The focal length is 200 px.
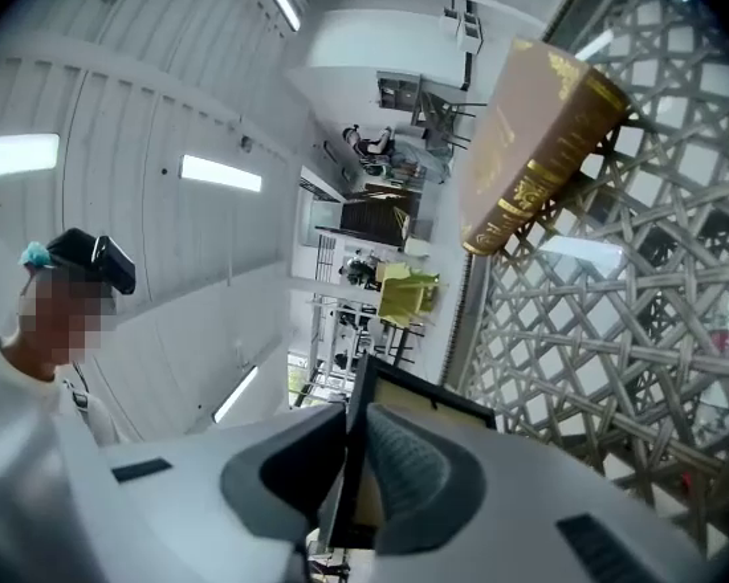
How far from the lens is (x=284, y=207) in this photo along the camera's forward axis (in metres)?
3.596

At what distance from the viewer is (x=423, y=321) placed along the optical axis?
107.91 inches

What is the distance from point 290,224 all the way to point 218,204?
1677mm

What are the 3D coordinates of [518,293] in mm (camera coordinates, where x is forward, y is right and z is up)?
(189, 169, 0)

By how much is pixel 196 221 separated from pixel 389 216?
17.754 feet

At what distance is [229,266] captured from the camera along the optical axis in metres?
2.289

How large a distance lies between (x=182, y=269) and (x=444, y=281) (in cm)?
303.7

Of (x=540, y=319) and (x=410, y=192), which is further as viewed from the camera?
(x=410, y=192)

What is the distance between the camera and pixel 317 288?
13.188 ft

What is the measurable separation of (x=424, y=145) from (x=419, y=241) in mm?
2425

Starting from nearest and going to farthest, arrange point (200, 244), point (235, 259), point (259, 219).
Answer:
point (200, 244)
point (235, 259)
point (259, 219)

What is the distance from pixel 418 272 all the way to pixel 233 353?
310.7cm

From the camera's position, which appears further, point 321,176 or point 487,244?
point 321,176

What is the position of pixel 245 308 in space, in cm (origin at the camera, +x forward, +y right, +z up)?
(305.1, -201.2, -26.2)

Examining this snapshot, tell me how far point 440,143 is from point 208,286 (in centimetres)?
411.3

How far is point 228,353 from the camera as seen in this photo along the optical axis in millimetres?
2708

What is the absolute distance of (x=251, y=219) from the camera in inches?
111.39

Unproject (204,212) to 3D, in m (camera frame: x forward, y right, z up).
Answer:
(1.905, -1.884, 0.972)

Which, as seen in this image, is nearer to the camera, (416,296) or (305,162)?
(416,296)

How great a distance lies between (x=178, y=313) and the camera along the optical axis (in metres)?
1.715

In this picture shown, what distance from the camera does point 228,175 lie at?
1.658 metres

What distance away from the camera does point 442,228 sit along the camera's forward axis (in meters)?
2.773

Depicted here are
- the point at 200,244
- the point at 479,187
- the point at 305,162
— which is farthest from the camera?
the point at 305,162
